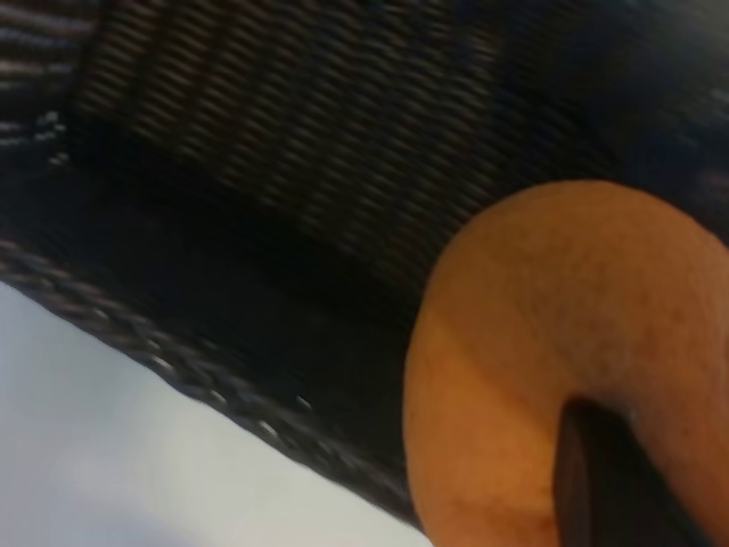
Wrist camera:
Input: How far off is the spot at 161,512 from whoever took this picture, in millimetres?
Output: 347
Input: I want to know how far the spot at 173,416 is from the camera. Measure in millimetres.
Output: 341
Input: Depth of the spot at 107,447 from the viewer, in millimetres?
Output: 340
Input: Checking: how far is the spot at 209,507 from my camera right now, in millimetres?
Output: 347
